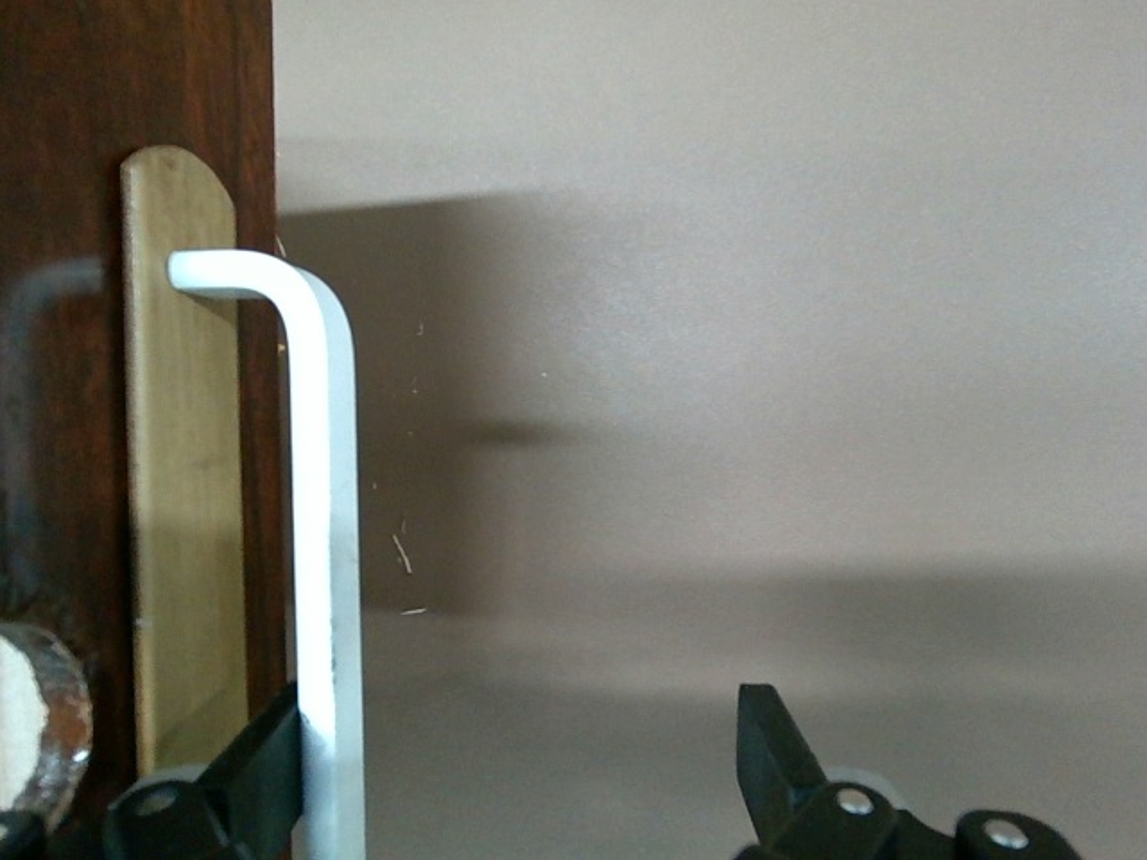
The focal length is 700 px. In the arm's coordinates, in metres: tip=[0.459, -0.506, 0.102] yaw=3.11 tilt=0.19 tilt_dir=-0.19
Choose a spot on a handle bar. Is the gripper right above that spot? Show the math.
Handle bar: pixel (328, 538)
Where the gripper would land: (605, 577)
Offset right in the image ≈ -0.027 m
Offset up in the image ≈ 0.047 m
Image right, in the arm's axes = (cos(yaw), sin(yaw)) = (cos(3.11), sin(3.11)) = (-1.000, 0.032)
Image up, in the arm's axes = (-sin(yaw), cos(yaw)) = (-0.032, -1.000)
Move = offset right × image right + offset up × image up = -0.027 × (-1.000, 0.032) + 0.047 × (-0.032, -1.000) = (0.025, -0.048) m
New position = tip + move = (0.459, -0.506) + (0.025, -0.048) = (0.484, -0.554) m
Length of the move = √(0.025² + (-0.048)²) = 0.054 m
Lined up (within 0.02 m)? 0.054 ≥ 0.02, so no
